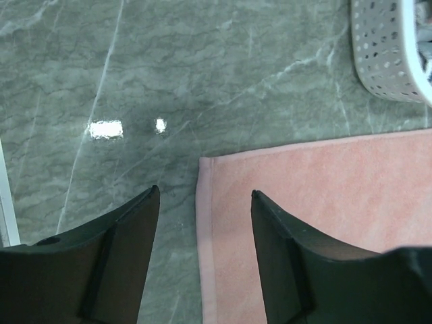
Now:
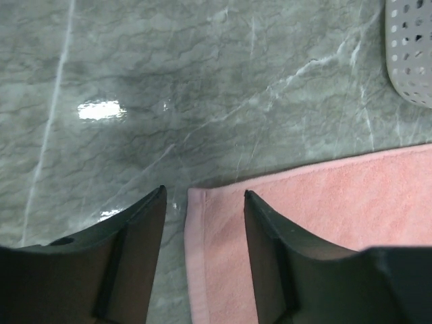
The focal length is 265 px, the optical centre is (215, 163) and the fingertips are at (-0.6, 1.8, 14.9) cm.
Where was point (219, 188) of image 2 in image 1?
[224, 156]
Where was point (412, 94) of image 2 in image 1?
[375, 88]
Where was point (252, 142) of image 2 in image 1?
[250, 123]
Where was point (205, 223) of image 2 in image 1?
[213, 185]
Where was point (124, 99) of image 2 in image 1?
[153, 83]
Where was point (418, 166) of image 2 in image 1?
[387, 150]
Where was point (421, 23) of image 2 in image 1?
[375, 32]
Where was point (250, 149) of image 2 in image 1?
[249, 128]
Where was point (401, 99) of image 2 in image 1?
[370, 95]
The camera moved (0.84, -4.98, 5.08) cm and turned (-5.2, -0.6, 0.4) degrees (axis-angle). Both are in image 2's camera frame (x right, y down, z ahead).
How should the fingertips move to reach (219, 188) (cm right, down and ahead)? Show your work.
In image 1: (224, 156)
Lens distortion: small
Corrected for the turn = (224, 156) rotated by (5.2, 0.6, -0.4) degrees = (227, 132)
Parallax in y = 132 − 188 = -56 px
Pixels from centre = 132 − 163 = -31 px
Depth = (focal length × move down − pixels from centre × move ahead) ÷ parallax = (265 × (-4.98) − (-31) × 5.08) ÷ (-56) = (-1319.7 − (-157.48)) ÷ (-56) = -1162.22 ÷ (-56) = 20.8 cm
Right of the camera = (x − centre x) × depth ÷ focal length = (219 − 215) × 20.8 ÷ 265 = 0.3 cm
Down from the camera = (y − centre y) × depth ÷ focal length = (188 − 163) × 20.8 ÷ 265 = 2.0 cm
Offset = (right, down, depth) − fingertips = (0.3, 2.0, 20.8) − (-0.6, 1.8, 14.9) = (0.9, 0.2, 5.9) cm
Would the fingertips close on that exact spot? no
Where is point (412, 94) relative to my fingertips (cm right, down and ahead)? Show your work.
In image 1: (375, 88)
Lens distortion: small
Corrected for the turn = (375, 88) rotated by (5.2, 0.6, -0.4) degrees = (383, 59)
Parallax in y = 59 − 94 = -35 px
Pixels from centre = 59 − 163 = -104 px
Depth = (focal length × move down − pixels from centre × move ahead) ÷ parallax = (265 × (-4.98) − (-104) × 5.08) ÷ (-35) = (-1319.7 − (-528.32)) ÷ (-35) = -791.38 ÷ (-35) = 22.6 cm
Right of the camera ≈ 17.1 cm
Down from the camera ≈ -6.0 cm
Offset = (right, down, depth) − fingertips = (17.1, -6.0, 22.6) − (-0.6, 1.8, 14.9) = (17.7, -7.8, 7.7) cm
Would the fingertips close on that exact spot? no
